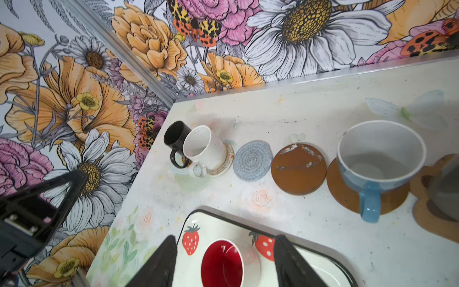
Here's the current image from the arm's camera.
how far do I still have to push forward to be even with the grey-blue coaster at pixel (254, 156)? 0.304 m.
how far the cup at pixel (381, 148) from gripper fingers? 0.285 m.
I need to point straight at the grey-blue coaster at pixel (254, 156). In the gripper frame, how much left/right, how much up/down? Right by 0.080 m and down by 0.109 m.
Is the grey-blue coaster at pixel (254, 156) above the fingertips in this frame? Yes.
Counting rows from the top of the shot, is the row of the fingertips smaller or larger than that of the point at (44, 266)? Smaller.
